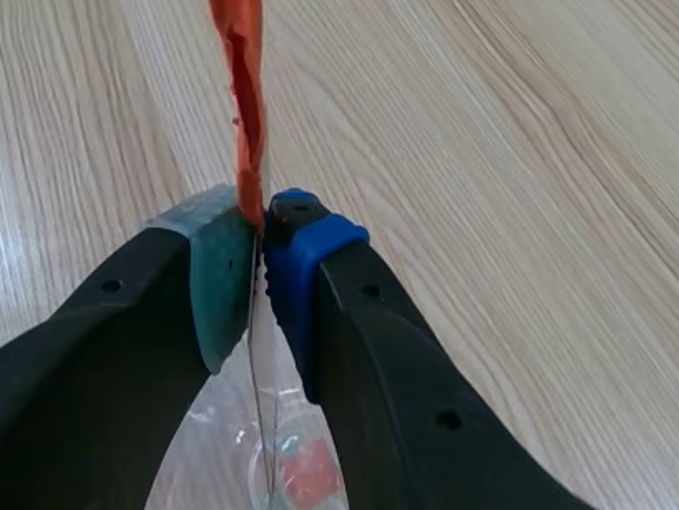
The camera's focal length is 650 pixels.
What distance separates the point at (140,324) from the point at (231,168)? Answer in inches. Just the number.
9.4
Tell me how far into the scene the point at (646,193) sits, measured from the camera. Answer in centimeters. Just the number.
30.4
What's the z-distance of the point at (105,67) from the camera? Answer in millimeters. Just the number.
348
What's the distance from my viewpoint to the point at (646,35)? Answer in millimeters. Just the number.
343
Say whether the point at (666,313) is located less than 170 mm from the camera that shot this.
No
